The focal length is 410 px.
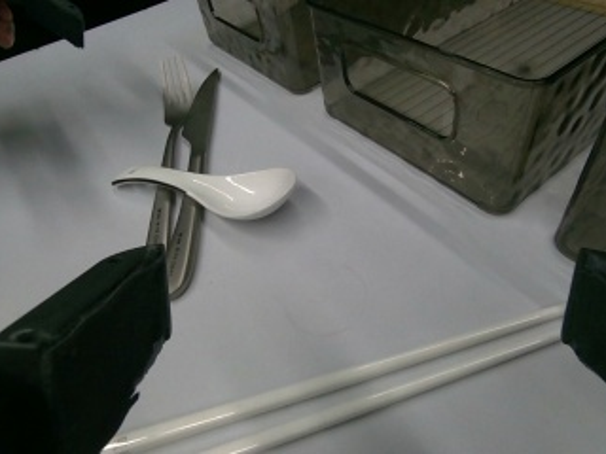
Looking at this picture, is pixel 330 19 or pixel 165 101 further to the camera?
pixel 165 101

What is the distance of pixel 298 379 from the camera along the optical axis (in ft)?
0.560

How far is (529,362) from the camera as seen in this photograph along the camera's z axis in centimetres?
15.9

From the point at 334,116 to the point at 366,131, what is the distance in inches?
1.36

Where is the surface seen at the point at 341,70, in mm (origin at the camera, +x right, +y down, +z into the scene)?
(24, -95, 248)

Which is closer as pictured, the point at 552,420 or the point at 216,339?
the point at 552,420

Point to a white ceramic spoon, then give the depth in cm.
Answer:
(224,190), 24.1 cm

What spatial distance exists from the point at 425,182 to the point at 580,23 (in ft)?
0.733

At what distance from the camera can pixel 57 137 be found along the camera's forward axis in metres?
0.336

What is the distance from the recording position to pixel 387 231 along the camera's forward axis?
0.701ft

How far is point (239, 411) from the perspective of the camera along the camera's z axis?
0.165m

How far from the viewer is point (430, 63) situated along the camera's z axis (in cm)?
18.3

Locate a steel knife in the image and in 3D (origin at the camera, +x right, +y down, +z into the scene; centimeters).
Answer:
(197, 165), at (-6.8, -4.0, 27.2)

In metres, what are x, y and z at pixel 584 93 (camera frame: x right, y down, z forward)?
(0.127, -0.060, 0.178)

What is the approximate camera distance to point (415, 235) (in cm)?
20.9

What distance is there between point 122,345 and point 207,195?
17.5 cm

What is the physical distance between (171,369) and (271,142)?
159mm

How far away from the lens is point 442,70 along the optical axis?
7.12 inches

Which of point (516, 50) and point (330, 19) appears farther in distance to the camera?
point (516, 50)
